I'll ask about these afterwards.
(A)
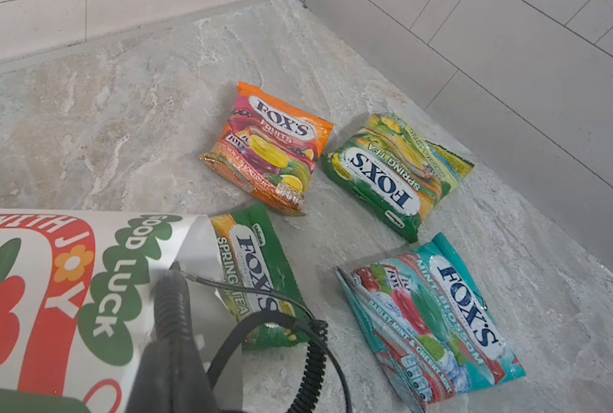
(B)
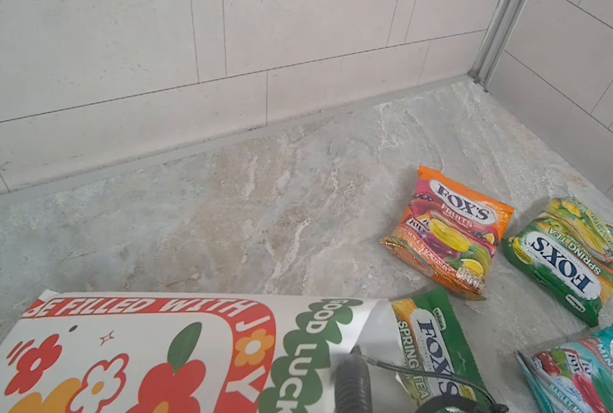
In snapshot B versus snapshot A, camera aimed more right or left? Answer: left
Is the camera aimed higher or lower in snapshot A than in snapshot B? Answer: lower
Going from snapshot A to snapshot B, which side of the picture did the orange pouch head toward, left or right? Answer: right
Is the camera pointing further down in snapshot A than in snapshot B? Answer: yes
